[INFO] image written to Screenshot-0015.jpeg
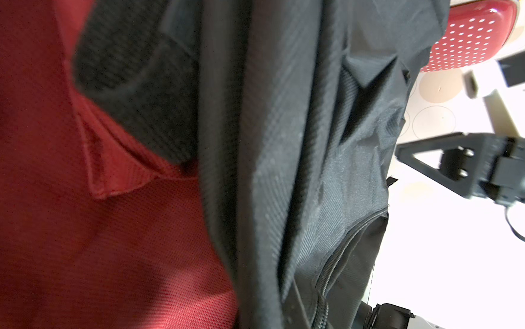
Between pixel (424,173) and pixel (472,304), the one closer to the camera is pixel (424,173).
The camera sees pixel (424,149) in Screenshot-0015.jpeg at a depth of 239 millimeters.
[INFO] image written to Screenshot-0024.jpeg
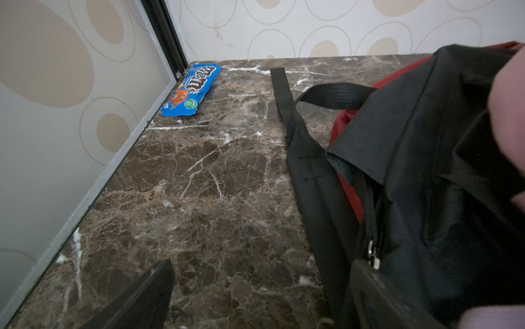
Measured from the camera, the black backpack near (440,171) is 123 millimeters away.
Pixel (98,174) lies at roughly 273 millimeters from the camera.
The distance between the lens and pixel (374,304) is 77 millimeters.
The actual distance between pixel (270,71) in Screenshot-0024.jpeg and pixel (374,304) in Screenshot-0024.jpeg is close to 339 millimeters.
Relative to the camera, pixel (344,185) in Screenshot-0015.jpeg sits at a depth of 157 millimeters.
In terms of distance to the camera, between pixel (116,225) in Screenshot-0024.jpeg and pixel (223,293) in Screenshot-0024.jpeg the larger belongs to pixel (116,225) in Screenshot-0024.jpeg.
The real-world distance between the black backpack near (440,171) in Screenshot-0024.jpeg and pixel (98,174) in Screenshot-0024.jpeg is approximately 393 millimeters.
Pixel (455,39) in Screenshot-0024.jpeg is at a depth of 344 millimeters.
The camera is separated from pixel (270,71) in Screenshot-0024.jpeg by 338 millimeters.
